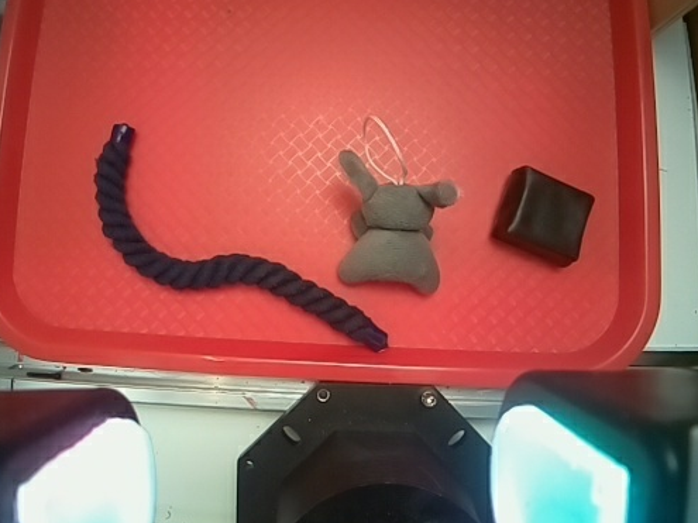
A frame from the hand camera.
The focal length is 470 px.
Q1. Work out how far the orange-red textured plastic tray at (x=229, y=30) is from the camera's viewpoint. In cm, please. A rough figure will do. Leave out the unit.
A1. 30

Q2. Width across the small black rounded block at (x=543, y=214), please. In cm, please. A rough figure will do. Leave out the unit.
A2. 5

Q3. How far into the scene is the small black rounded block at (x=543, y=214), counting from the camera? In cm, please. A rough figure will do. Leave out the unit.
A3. 26

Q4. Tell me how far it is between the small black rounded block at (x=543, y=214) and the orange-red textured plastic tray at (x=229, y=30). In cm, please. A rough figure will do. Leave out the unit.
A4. 23

